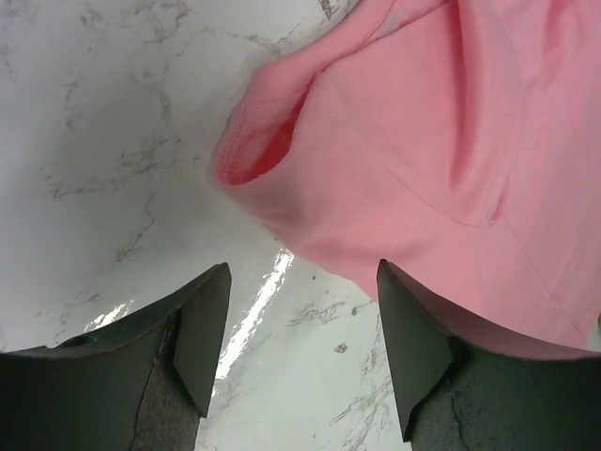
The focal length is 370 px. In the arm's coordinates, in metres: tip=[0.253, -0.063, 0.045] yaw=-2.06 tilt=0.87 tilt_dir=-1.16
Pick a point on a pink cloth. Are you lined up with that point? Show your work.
Pink cloth: at (426, 140)
Where the gripper would land if it went straight down: (258, 251)
Gap right in the image ≈ 0.119 m
Gap up in the image ≈ 0.051 m
Image right, in the arm's axes = (cos(yaw), sin(yaw)) = (cos(-2.06), sin(-2.06)) = (-0.470, -0.883)
Image up, in the arm's axes = (-sin(yaw), cos(yaw)) = (0.883, -0.470)
Move = gap right × image right + gap up × image up = 0.119 × (-0.470, -0.883) + 0.051 × (0.883, -0.470) = (-0.011, -0.129) m
New position = tip + move = (0.253, -0.063) + (-0.011, -0.129) = (0.242, -0.192) m
Length of the move = √((-0.011)² + (-0.129)²) = 0.129 m
Lined up (within 0.02 m)? 0.129 ≥ 0.02, so no
